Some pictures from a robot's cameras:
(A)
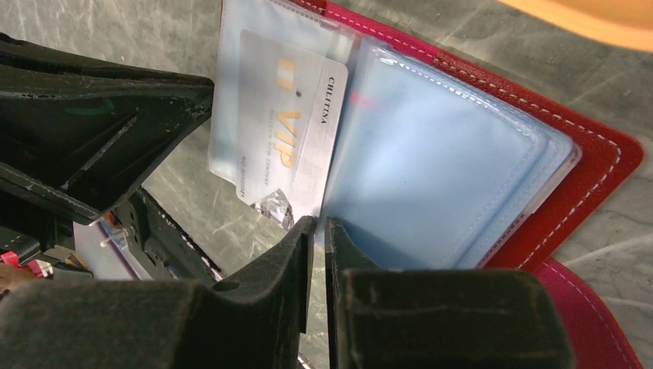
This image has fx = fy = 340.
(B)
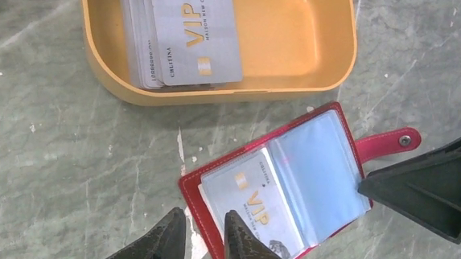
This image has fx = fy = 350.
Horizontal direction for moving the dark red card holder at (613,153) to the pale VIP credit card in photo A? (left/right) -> Left.
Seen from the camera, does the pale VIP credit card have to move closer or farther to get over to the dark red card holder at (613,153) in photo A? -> Closer.
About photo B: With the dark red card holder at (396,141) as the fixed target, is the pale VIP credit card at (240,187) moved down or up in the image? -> Up.
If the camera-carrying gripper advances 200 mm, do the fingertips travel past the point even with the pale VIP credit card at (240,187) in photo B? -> Yes.
